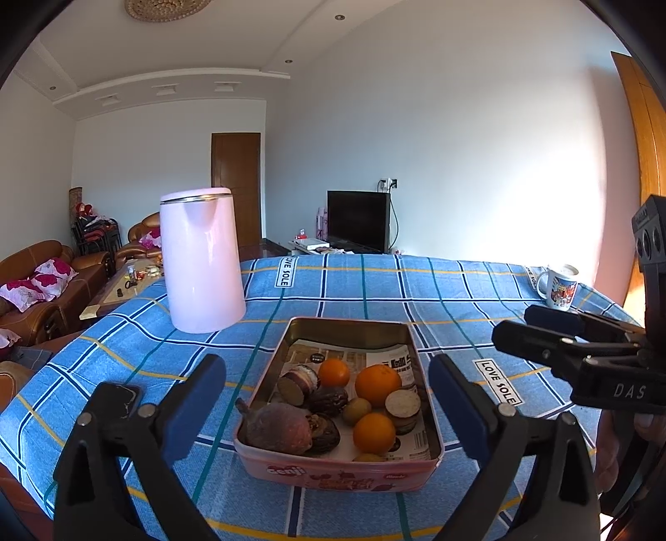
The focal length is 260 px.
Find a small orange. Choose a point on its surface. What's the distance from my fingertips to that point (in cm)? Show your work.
Where the fingertips would meet: at (325, 351), depth: about 13.1 cm
Small orange: at (334, 371), depth: about 25.1 cm
Ahead = object depth - fingertip depth = 25.1 - 13.1 = 12.0 cm
Right of the fingertips: about 0.9 cm
Down from the fingertips: about 5.5 cm
Total distance = sqrt(ahead^2 + right^2 + down^2) = sqrt(12.0^2 + 0.9^2 + 5.5^2) = 13.2 cm
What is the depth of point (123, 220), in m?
2.98
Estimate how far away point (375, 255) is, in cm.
54.9
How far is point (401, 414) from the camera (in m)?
0.19
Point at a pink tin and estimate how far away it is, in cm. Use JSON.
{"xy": [333, 475], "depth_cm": 13.8}
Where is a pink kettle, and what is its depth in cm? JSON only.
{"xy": [201, 260], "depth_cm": 33.5}
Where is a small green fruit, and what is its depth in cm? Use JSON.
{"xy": [357, 409], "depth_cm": 20.6}
